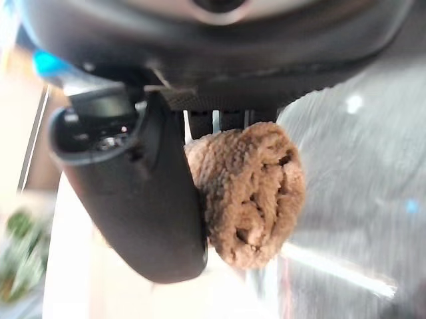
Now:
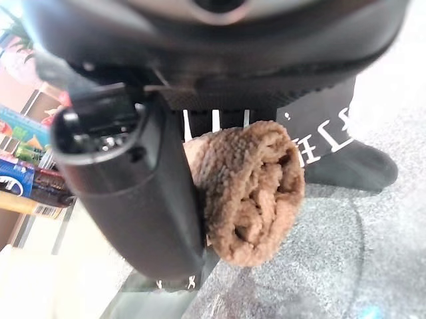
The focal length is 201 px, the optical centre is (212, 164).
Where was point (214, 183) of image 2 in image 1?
moved
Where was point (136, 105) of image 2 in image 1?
on the gripper
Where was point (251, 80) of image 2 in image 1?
on the gripper
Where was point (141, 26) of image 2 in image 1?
on the gripper
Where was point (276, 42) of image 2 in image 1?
on the gripper
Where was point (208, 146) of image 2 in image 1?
moved
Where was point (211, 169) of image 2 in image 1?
moved
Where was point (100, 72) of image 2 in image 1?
on the gripper
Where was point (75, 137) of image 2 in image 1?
on the gripper
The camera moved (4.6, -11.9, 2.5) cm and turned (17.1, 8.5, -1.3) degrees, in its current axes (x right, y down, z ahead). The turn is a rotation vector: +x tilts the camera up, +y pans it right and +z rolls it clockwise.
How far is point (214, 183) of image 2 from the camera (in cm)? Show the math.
In image 1: it moved, so can't triangulate
Depth by eye ~ 7.9 cm
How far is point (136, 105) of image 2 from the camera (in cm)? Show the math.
In image 1: it moves with the camera, so can't triangulate
Depth by eye ~ 5.1 cm
